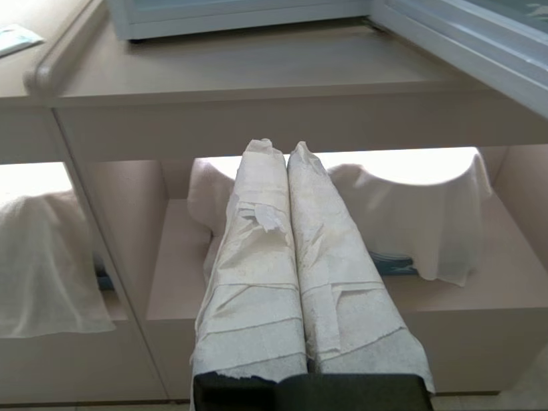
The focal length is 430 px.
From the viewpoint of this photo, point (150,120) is 519 millimetres away.
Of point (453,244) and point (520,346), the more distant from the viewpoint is point (520,346).
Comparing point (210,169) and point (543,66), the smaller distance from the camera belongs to point (543,66).
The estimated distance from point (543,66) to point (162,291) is 741 millimetres.
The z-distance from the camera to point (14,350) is 869 millimetres.
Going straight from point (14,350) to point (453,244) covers 899 millimetres.
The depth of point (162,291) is 885 millimetres.
